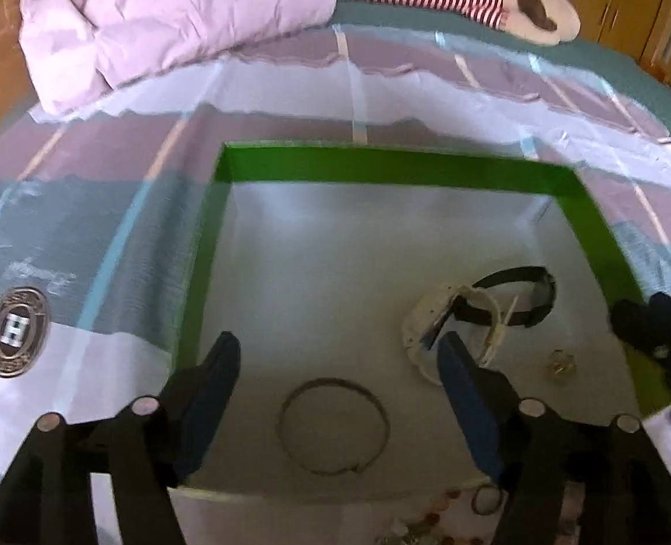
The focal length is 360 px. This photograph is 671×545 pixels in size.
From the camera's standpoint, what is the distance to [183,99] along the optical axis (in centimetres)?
37.4

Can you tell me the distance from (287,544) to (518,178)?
29.1cm

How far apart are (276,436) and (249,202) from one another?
16.3 centimetres

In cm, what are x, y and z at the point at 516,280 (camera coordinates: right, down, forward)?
(13.0, 0.7, 23.4)

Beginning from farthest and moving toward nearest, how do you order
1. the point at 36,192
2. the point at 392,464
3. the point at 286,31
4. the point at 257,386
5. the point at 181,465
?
the point at 286,31 > the point at 36,192 > the point at 257,386 > the point at 392,464 > the point at 181,465

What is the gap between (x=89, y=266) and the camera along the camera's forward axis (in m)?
0.235

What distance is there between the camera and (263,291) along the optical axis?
9.35 inches

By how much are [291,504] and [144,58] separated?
51.8cm

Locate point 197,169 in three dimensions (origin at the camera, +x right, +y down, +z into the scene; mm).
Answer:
(-127, -93, 300)

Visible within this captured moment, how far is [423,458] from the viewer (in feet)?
0.595

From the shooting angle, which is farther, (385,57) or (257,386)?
(385,57)

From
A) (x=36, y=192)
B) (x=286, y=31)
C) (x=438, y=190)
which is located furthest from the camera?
(x=286, y=31)

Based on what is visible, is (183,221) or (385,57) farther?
(385,57)

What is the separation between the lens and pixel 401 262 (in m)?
0.258

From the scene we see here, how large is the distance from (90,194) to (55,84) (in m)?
0.229

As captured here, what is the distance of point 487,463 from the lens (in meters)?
0.070

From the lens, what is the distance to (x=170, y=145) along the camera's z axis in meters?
0.321

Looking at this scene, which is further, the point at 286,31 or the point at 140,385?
the point at 286,31

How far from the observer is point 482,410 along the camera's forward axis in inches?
3.11

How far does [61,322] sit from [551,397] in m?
0.351

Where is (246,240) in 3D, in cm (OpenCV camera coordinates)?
(-6.6, -2.3, 25.9)

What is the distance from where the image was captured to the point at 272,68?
1.399 ft

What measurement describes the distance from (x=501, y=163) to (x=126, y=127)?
39.1cm
